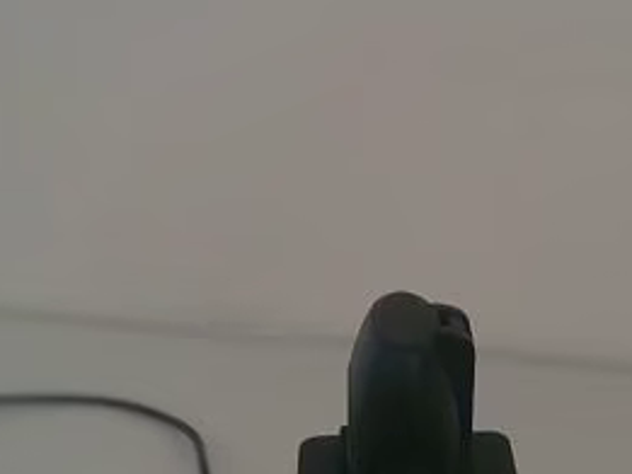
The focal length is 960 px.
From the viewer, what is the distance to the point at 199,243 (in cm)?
61.9

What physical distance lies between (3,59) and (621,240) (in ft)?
1.270

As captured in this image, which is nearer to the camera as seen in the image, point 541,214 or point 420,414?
point 420,414

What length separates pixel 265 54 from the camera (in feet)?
1.818

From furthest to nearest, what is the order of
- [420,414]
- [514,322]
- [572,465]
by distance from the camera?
[514,322]
[572,465]
[420,414]

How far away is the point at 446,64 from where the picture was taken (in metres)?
0.530

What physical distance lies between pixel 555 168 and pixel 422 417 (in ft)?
1.353

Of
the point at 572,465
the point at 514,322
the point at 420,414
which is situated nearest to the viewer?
the point at 420,414

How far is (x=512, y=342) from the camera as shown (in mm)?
584

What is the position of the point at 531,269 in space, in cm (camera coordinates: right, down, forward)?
(13.1, 2.0, 57.0)

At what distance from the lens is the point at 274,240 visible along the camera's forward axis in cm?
60.6

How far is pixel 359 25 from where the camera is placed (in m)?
0.533

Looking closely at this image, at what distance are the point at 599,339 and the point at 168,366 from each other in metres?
0.260

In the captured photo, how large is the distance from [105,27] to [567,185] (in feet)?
0.934

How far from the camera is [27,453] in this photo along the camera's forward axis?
494 mm

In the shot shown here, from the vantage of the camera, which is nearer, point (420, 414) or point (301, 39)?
point (420, 414)

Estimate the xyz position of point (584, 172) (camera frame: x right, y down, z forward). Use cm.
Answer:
(15.3, -3.6, 53.6)

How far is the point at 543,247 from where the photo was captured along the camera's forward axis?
1.844ft

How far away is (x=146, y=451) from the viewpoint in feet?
1.621

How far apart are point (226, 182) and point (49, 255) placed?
141 mm

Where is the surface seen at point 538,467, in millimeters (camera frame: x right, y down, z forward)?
(114, 118, 476)

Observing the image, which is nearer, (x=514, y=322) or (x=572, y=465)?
(x=572, y=465)

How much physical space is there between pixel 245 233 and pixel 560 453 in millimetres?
240
